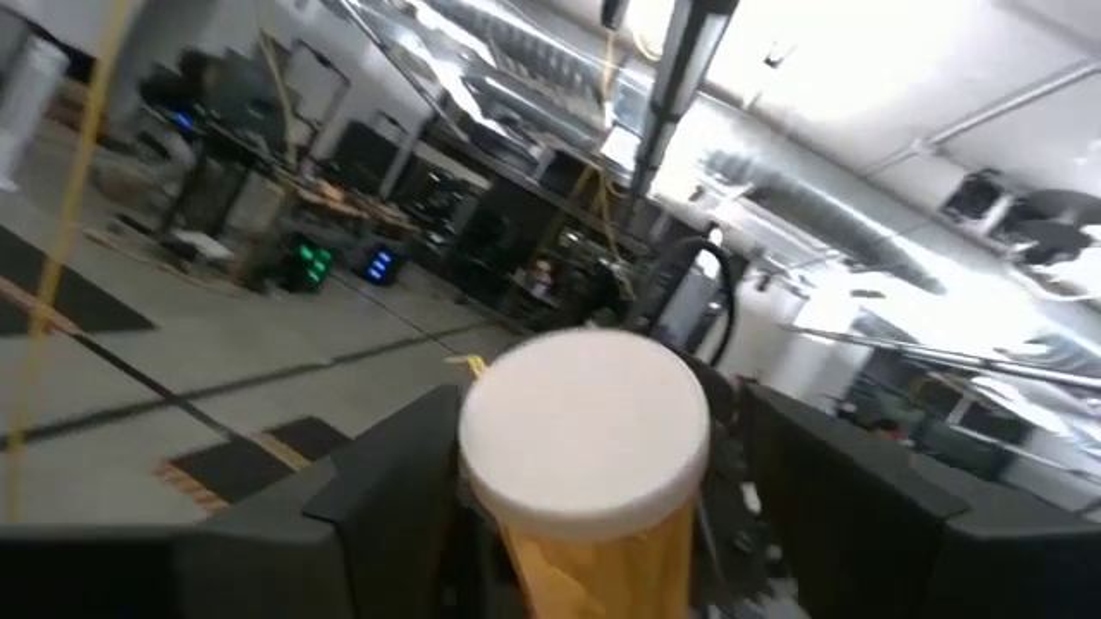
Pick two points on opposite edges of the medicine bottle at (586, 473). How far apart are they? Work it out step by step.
True span ≈ 3.9 cm
Edges: (461, 473), (702, 473)
Apparent span = 702 - 461 = 241 px
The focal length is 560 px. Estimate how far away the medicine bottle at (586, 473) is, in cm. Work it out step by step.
Distance from the camera = focal length * true span / apparent span = 560 * 3.9 / 241 = 9.1 cm
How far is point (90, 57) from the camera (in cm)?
507.1
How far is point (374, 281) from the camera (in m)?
5.655
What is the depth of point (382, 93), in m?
5.434
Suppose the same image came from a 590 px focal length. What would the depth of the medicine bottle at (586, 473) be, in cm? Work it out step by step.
Distance from the camera = focal length * true span / apparent span = 590 * 3.9 / 241 = 9.5 cm
